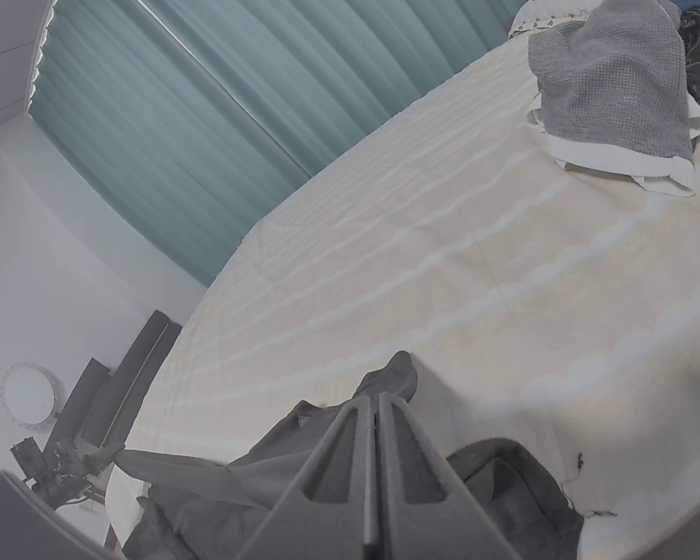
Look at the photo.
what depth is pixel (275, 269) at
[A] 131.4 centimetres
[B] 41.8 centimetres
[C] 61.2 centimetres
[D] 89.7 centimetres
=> C
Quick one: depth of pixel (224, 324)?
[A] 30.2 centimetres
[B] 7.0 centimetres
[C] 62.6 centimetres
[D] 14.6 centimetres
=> C
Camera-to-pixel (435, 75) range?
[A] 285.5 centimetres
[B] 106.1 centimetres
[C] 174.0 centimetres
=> B
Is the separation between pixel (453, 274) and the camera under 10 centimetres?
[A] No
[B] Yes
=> A
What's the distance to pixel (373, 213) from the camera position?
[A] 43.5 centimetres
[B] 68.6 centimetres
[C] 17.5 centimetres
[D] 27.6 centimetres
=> A
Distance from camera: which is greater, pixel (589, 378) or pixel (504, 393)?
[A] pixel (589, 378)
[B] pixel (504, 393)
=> B
